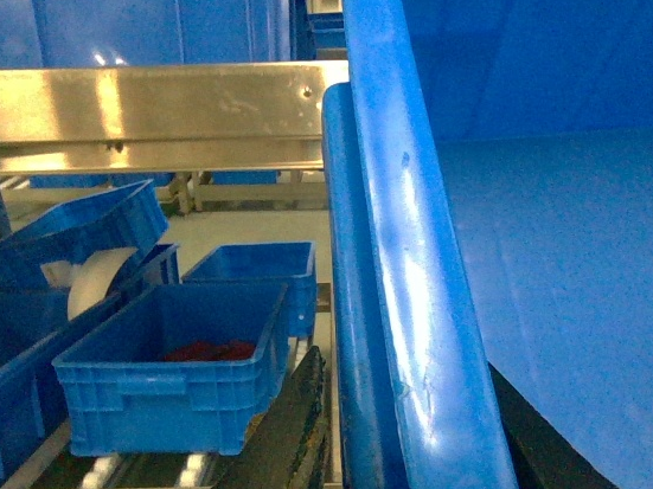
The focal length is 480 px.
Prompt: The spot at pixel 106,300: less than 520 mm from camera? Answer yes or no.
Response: no

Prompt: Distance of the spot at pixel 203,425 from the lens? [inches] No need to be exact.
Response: 30 in

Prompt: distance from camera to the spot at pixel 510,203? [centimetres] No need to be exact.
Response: 27 cm

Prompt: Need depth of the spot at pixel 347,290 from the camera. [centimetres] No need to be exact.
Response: 10 cm

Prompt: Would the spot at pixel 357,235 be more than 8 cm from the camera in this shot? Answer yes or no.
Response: yes

